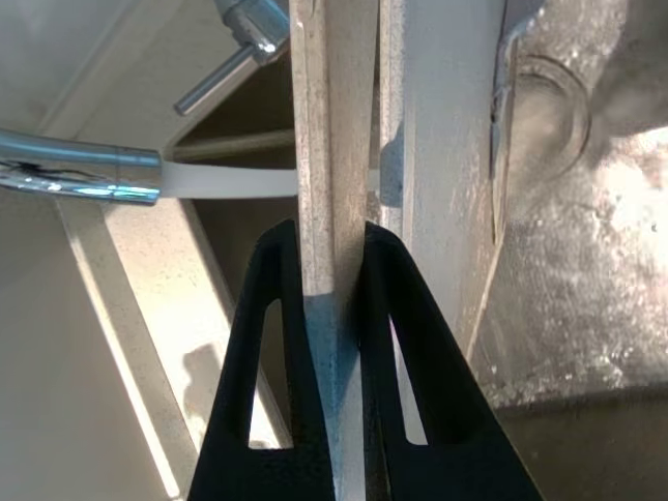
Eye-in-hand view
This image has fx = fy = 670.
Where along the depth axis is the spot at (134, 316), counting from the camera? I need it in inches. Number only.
32
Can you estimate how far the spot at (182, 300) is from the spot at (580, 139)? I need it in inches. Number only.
17
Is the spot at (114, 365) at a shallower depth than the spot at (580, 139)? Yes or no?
No
